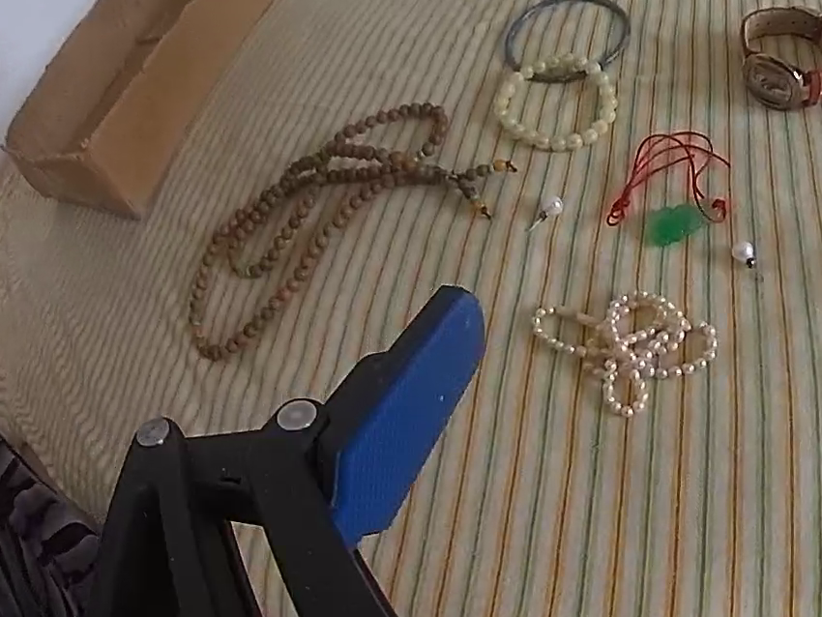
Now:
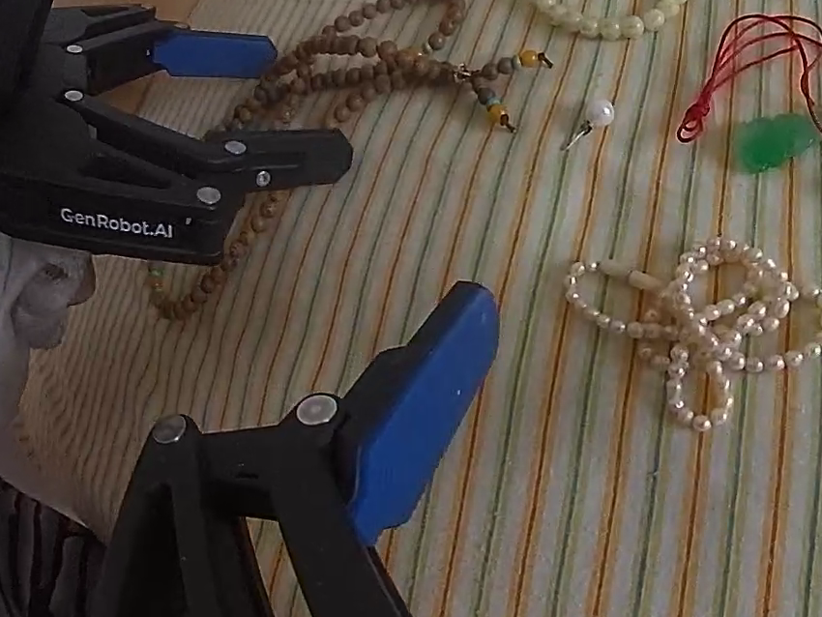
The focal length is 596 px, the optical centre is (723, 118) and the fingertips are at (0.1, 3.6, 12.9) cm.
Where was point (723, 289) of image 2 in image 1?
[639, 324]
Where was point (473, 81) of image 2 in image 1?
[458, 181]
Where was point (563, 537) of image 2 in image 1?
[535, 494]
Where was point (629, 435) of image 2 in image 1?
[578, 421]
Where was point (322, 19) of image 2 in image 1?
[329, 125]
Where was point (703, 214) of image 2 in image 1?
[625, 274]
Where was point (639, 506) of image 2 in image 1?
[586, 470]
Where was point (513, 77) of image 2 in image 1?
[488, 179]
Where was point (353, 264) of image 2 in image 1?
[373, 315]
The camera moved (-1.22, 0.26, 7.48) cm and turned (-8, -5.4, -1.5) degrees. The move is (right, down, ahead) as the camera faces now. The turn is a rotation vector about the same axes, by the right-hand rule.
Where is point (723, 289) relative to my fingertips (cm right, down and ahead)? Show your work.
Match in image 1: (639, 324)
Lens distortion: too large to triangulate
Depth ≈ 14.7 cm
Right of the camera ≈ 0.0 cm
Down from the camera ≈ 4.4 cm
From the fingertips = (right, down, depth) - fingertips = (0.0, 4.4, 14.7) - (0.1, 3.6, 12.9) = (-0.1, 0.8, 1.8) cm
Between the fingers? no
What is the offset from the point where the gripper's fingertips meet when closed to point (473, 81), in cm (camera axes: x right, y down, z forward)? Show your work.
Match in image 1: (458, 181)
Lens distortion: too large to triangulate
Depth ≈ 18.6 cm
Right of the camera ≈ -8.3 cm
Down from the camera ≈ -1.2 cm
From the fingertips = (right, down, depth) - fingertips = (-8.3, -1.2, 18.6) - (0.1, 3.6, 12.9) = (-8.4, -4.8, 5.7) cm
Between the fingers? no
